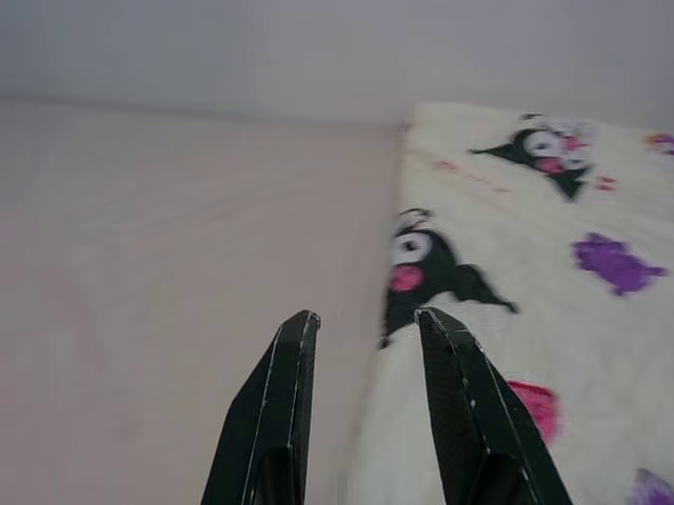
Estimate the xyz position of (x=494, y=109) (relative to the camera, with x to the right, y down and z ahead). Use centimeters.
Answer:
(33.3, -30.3, 91.8)

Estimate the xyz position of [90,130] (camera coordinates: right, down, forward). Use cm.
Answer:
(-55.4, -27.1, 96.5)

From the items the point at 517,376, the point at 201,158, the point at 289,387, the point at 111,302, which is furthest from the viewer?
the point at 201,158

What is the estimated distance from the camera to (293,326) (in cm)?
9.9

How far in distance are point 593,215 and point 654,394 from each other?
32.7cm

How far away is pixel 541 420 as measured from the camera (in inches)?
16.81

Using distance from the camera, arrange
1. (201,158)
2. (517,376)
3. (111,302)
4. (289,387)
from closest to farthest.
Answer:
(289,387) < (517,376) < (111,302) < (201,158)

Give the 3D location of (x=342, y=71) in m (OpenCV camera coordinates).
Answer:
(0.010, -0.392, 0.935)

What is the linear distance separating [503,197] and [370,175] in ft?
0.858

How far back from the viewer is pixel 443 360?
0.094 metres

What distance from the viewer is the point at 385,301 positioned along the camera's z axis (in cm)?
58.4

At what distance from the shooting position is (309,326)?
0.101 metres

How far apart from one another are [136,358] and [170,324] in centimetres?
5.8

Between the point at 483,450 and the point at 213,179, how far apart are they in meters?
0.837

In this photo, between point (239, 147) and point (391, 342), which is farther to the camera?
point (239, 147)

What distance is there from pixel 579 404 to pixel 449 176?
445 mm

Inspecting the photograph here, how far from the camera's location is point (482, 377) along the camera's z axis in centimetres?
8.1

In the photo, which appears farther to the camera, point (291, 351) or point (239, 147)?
point (239, 147)

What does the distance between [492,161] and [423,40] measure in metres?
0.293

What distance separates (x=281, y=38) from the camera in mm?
909

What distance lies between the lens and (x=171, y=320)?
1.869 ft

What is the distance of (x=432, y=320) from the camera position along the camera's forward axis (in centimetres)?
10.6
